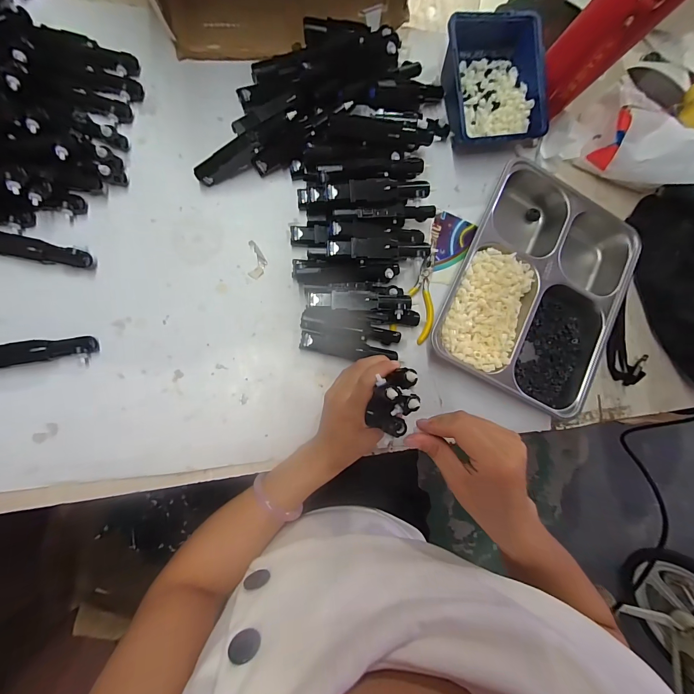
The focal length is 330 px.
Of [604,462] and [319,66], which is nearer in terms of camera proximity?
[319,66]

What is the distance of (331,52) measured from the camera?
358mm

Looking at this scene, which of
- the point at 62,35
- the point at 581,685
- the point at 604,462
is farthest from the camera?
the point at 604,462

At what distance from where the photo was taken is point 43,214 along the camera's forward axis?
357mm

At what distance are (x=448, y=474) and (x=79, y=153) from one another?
1.567 feet

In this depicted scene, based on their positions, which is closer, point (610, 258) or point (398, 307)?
point (398, 307)

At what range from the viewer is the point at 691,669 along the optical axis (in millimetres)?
1003

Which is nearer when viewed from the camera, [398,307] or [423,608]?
[423,608]

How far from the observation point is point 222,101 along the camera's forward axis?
39.4cm

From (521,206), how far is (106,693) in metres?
0.63

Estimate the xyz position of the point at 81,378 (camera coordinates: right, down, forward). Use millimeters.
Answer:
(-287, 34, 352)

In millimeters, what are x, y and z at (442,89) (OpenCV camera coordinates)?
(121, -325, 411)

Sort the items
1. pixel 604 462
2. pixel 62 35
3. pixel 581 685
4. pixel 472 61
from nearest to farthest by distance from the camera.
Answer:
pixel 581 685
pixel 62 35
pixel 472 61
pixel 604 462

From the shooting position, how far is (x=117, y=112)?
36.1cm

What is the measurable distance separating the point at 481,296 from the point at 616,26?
282mm

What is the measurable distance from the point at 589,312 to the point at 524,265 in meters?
0.11

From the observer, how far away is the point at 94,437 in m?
0.35

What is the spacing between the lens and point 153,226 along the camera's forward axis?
37.6 centimetres

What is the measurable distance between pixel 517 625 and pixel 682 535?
175.3 cm

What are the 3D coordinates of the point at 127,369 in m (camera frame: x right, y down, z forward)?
(-0.245, 0.025, 0.362)

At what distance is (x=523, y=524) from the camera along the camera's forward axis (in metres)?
0.26

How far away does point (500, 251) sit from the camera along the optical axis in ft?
1.31

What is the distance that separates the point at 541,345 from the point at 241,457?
1.333ft
